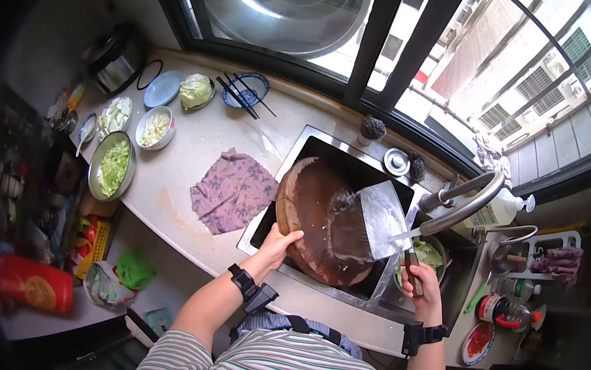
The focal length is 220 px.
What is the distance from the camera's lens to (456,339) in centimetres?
45.3

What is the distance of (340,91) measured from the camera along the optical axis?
58.8 centimetres

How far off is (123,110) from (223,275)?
69.9 cm

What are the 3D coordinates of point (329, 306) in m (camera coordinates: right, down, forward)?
(0.086, 0.315, 0.509)

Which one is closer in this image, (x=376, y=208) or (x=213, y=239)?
(x=376, y=208)

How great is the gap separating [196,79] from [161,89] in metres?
0.238

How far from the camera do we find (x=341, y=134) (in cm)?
65.2

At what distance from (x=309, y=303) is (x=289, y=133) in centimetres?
48.3

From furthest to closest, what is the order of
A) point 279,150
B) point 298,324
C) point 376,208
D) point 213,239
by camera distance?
point 279,150 > point 213,239 > point 376,208 > point 298,324

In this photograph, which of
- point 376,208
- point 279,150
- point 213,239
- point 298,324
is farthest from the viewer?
point 279,150

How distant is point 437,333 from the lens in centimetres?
29.1

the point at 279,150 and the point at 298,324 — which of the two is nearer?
the point at 298,324

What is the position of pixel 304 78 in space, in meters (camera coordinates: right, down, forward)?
(0.022, -0.324, 0.620)

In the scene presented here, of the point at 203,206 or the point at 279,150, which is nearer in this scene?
the point at 203,206

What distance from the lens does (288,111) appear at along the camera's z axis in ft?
2.150

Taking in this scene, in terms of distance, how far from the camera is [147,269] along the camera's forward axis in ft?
4.161

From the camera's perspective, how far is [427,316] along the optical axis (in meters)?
0.319

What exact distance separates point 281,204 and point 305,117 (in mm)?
296

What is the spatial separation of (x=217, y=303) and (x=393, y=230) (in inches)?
15.35

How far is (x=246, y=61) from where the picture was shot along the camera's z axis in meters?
0.653

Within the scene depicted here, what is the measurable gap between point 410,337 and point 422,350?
0.050m

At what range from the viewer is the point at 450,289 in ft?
1.974

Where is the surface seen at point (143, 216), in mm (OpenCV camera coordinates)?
(-484, 91, 574)
